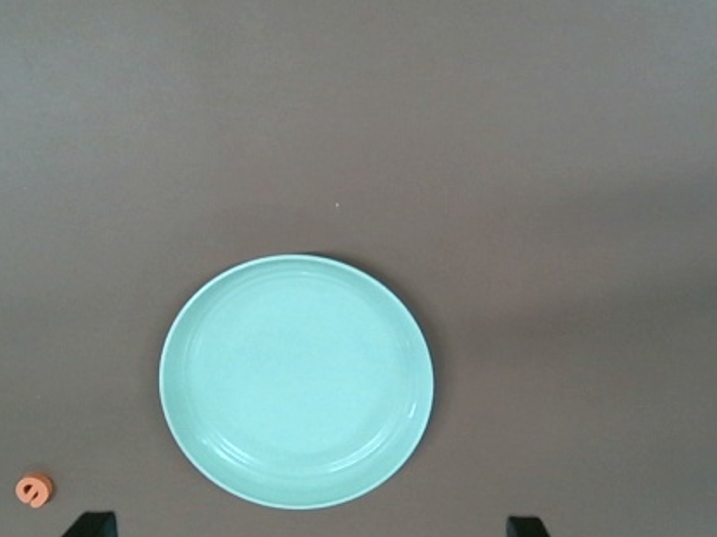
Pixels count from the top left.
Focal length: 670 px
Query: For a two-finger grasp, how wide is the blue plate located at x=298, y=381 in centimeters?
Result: 19.7
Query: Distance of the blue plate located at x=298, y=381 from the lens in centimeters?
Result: 50.8
